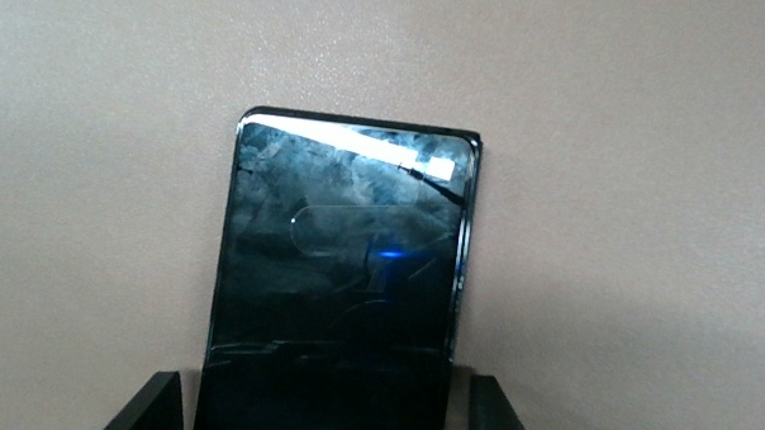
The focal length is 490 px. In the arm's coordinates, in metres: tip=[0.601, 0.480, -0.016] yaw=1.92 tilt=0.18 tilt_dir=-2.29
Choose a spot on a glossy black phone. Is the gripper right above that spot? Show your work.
Glossy black phone: pixel (324, 387)
Going straight down, the gripper lands at: (330, 387)
Offset right in the picture ≈ 0.001 m
Offset up in the picture ≈ 0.006 m
Picture right, in the arm's axes = (cos(yaw), sin(yaw)) = (cos(1.92), sin(1.92)) = (-0.342, 0.940)
Picture up, in the arm's axes = (-sin(yaw), cos(yaw)) = (-0.940, -0.342)
Move = offset right × picture right + offset up × picture up = 0.001 × (-0.342, 0.940) + 0.006 × (-0.940, -0.342) = (-0.006, -0.001) m
Goal = tip + move = (0.601, 0.480) + (-0.006, -0.001) = (0.595, 0.479) m
Length of the move = √((-0.006)² + (-0.001)²) = 0.006 m
Lined up (within 0.02 m)? 0.006 < 0.02, so yes
